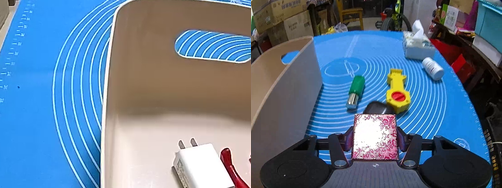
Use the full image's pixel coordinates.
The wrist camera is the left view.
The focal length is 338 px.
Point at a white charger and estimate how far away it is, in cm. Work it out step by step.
Pixel: (202, 169)
Endpoints: (180, 181), (220, 161)
Apparent span = sqrt((220 - 180)^2 + (181 - 161)^2) = 45 px
True span ≈ 3.8 cm
Depth = focal length * true span / apparent span = 338 * 3.8 / 45 = 28.5 cm
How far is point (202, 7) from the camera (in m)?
0.271
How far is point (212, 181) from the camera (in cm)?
26.0
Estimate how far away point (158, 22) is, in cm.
27.8
